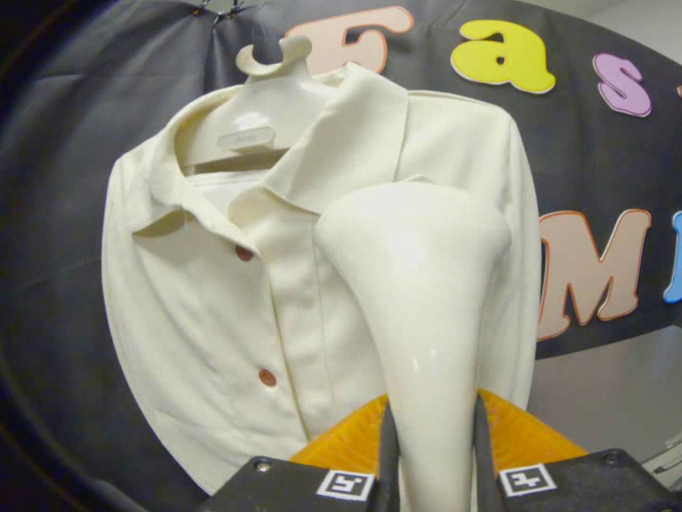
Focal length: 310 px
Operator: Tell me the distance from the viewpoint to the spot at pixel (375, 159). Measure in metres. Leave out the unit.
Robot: 0.187
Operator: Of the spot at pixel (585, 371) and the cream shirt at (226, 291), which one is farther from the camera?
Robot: spot at pixel (585, 371)
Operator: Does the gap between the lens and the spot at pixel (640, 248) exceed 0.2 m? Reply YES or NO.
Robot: YES.
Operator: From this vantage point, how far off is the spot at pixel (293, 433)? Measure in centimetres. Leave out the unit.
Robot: 18.5
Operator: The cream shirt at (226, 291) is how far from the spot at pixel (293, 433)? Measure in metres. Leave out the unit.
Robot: 0.121
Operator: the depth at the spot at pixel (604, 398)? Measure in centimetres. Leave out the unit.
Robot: 26.7
